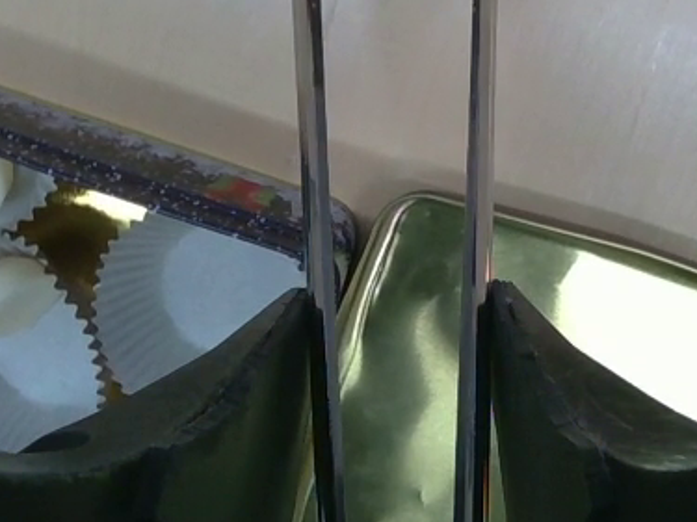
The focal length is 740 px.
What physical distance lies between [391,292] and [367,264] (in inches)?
0.52

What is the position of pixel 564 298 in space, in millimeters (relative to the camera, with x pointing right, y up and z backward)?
(72, -12, -241)

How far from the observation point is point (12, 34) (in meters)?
0.246

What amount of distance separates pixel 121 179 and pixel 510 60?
12.0 cm

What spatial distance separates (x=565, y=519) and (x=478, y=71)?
7.20 inches

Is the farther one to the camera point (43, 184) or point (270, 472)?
point (43, 184)

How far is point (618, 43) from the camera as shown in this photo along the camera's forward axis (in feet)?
0.709

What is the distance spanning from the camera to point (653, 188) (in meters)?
0.228

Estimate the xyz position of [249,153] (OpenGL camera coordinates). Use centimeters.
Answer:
(-3.2, 3.6, -24.6)

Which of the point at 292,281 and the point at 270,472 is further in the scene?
the point at 292,281

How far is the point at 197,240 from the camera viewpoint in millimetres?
244

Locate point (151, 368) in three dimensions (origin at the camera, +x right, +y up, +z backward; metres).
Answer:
(-0.063, -0.034, -0.247)

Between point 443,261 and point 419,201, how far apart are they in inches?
0.86

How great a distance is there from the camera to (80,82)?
0.248 m

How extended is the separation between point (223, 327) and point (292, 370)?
0.142m

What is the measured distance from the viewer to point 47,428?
26.9 cm

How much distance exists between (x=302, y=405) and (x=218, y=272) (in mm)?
128

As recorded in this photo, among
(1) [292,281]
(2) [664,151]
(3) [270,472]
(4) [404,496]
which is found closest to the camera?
(3) [270,472]

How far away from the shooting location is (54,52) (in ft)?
0.808

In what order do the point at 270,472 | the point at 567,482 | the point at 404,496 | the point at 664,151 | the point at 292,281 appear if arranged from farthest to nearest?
1. the point at 404,496
2. the point at 292,281
3. the point at 664,151
4. the point at 270,472
5. the point at 567,482

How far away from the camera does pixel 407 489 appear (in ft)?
0.893

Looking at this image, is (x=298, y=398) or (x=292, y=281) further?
(x=292, y=281)

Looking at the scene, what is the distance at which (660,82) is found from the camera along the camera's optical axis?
0.218 meters
